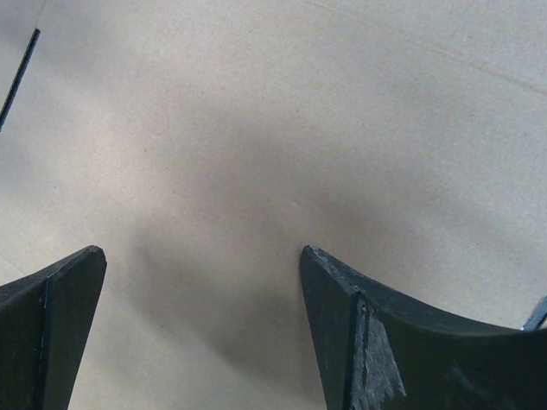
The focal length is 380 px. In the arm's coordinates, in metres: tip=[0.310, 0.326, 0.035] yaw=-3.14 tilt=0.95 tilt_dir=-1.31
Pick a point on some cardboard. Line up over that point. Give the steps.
Cardboard: at (232, 131)
Spot straight below the gripper: (215, 251)
Gap right in the image ≈ 0.009 m
Gap up in the image ≈ 0.052 m
Image right, in the arm's axes = (cos(yaw), sin(yaw)) = (cos(-3.14), sin(-3.14)) = (-1.000, -0.002)
Image up, in the arm's axes = (-sin(yaw), cos(yaw)) = (0.002, -1.000)
Move = gap right × image right + gap up × image up = 0.009 × (-1.000, -0.002) + 0.052 × (0.002, -1.000) = (-0.009, -0.052) m
Target = tip + move = (0.310, 0.326) + (-0.009, -0.052) = (0.301, 0.274) m
Length of the move = √((-0.009)² + (-0.052)²) = 0.053 m
Lined up to begin with (within 0.02 m)? 0.053 ≥ 0.02, so no
